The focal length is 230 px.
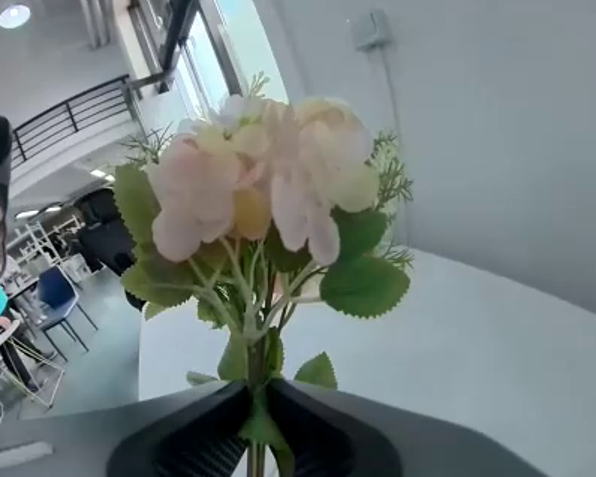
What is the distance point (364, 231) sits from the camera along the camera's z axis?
11.0cm

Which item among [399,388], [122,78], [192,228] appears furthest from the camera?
[122,78]

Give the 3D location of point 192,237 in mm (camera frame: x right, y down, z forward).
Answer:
(-47, -1, 94)

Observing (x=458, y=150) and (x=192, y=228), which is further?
(x=458, y=150)

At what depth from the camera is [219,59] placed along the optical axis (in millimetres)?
1443

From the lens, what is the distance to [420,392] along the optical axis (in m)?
0.22

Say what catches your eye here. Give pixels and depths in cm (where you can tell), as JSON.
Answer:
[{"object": "white table", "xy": [518, 358]}, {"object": "pink flowers", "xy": [256, 178], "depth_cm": 9.7}]

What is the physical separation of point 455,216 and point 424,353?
41.1cm

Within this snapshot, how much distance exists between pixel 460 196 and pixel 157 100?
11.403 feet

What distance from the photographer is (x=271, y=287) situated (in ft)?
0.34

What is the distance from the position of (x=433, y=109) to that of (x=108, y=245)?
4.800 feet

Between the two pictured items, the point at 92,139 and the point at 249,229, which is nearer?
the point at 249,229

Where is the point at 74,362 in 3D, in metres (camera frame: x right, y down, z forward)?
(-2.068, 1.118, 1.305)

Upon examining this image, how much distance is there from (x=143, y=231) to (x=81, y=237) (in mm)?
1309

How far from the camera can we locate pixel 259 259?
0.339 feet

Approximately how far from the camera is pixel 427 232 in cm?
61.9

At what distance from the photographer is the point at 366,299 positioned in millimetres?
111

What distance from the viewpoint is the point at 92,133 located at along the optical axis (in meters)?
3.53
